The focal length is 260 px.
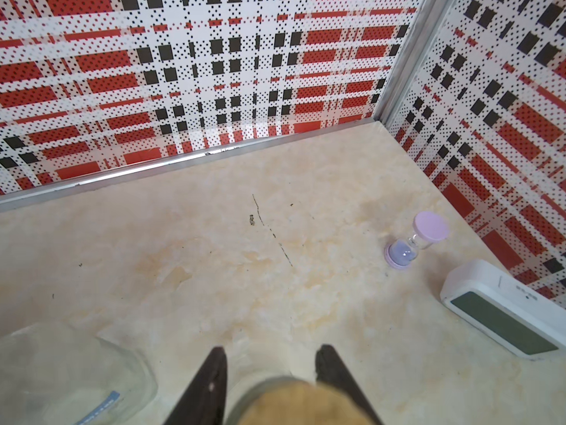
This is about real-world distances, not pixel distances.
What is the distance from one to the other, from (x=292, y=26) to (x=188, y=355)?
1.624 ft

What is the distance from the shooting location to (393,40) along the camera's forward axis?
1.756ft

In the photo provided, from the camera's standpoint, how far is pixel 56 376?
0.153 meters

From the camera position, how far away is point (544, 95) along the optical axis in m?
0.409

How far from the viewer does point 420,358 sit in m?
0.372

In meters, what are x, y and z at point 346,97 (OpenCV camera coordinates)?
(0.141, -0.244, 0.602)

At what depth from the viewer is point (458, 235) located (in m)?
0.492

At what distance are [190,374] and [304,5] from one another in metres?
0.530

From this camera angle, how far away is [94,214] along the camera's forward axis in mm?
417

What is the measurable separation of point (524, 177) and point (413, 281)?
0.249 m

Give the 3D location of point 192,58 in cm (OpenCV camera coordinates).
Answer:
(-14.7, -23.2, 41.5)

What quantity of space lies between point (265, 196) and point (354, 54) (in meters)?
0.321

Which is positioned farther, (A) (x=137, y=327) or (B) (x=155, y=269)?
(B) (x=155, y=269)

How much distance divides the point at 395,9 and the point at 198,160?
1.468 ft

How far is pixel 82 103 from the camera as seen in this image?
0.395 metres

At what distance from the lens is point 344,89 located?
1.911 ft

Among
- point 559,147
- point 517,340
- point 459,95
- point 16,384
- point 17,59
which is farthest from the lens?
point 459,95

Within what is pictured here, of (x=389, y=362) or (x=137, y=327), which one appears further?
(x=389, y=362)

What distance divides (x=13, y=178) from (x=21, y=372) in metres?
0.466

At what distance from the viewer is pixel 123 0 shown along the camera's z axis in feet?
1.059

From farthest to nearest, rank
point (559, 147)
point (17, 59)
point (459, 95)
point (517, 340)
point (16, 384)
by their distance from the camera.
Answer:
point (459, 95), point (559, 147), point (517, 340), point (17, 59), point (16, 384)

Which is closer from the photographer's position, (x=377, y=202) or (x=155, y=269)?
(x=155, y=269)

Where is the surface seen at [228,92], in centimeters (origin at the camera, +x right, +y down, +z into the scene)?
(-10.4, -21.2, 49.1)
